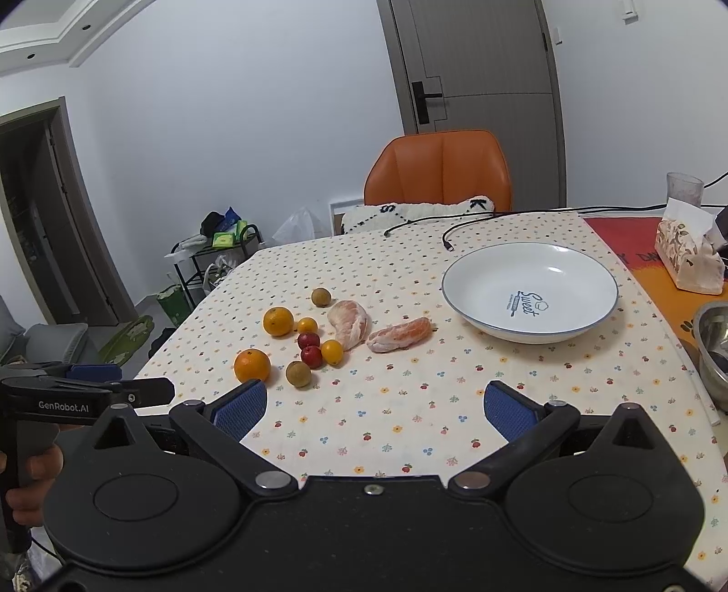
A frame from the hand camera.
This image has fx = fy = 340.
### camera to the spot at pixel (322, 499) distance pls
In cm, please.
The camera is 5.2 centimetres from the spot at pixel (322, 499).

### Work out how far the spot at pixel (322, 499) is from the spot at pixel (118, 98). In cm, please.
About 287.1 centimetres, straight-line.

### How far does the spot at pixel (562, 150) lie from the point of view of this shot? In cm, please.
I'd say 154.5 centimetres.

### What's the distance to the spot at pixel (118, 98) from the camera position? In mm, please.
Around 1616 millimetres.

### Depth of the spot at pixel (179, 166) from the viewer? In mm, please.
About 1895 millimetres from the camera.

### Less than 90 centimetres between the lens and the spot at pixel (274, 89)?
no

